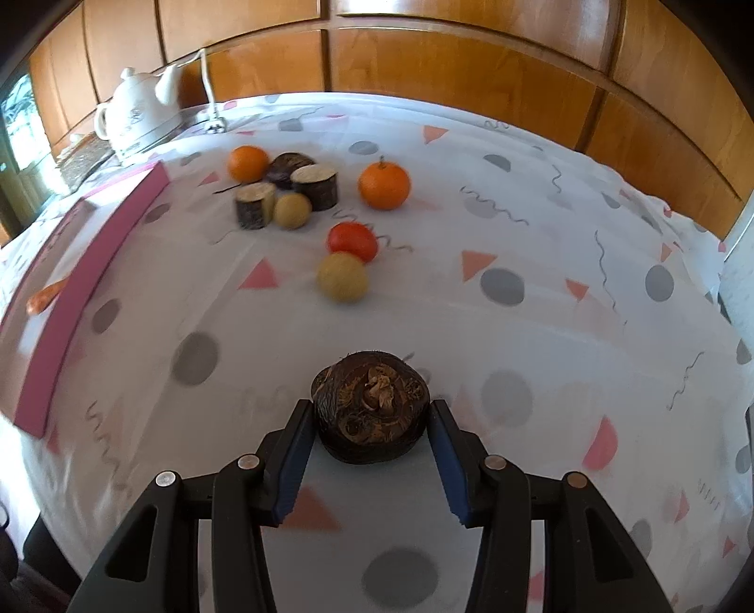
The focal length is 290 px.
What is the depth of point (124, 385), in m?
0.12
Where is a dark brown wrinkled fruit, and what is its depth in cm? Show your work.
Pixel: (370, 399)
Edges: (316, 416), (428, 396)
Span in the image = √((428 − 316)² + (416 − 396)²) = 114 px
Real span ≈ 4.4 cm
Distance = focal length × real span / span in the image = 290 × 4.4 / 114 = 11.2 cm
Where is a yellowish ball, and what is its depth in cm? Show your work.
Pixel: (341, 275)
Edges: (316, 277), (367, 277)
Span in the image = 367 − 316 = 51 px
Real span ≈ 2.7 cm
Distance = focal length × real span / span in the image = 290 × 2.7 / 51 = 15.4 cm
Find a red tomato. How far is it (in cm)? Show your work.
Pixel: (352, 237)
Edges: (329, 232), (378, 248)
Span in the image = √((378 − 329)² + (248 − 232)²) = 52 px
Real span ≈ 3.0 cm
Distance = focal length × real span / span in the image = 290 × 3.0 / 52 = 16.7 cm
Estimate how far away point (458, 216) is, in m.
0.21
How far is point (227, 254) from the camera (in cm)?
17.9
